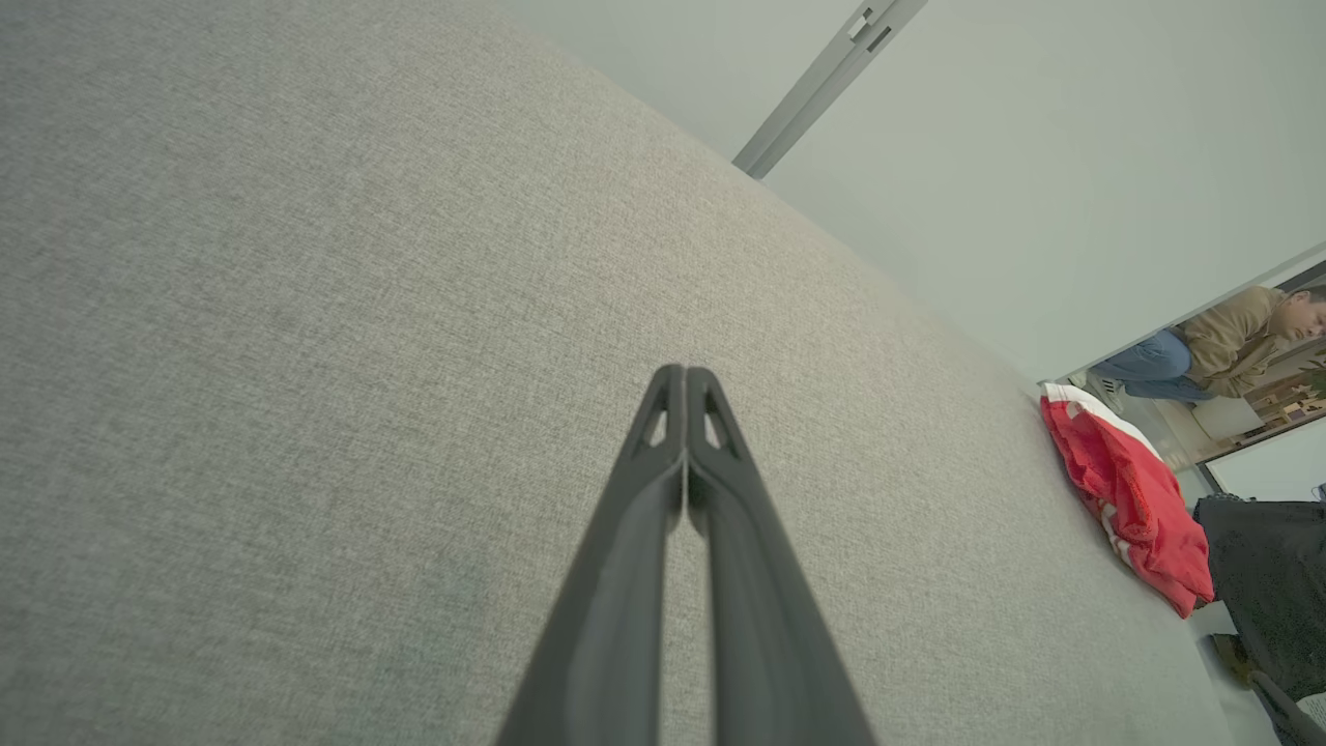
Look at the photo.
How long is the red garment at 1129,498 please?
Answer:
Based on the photo, the length of the red garment at 1129,498 is estimated at 23.6 cm.
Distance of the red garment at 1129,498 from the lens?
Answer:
The camera depth at the red garment at 1129,498 is 42.7 cm.
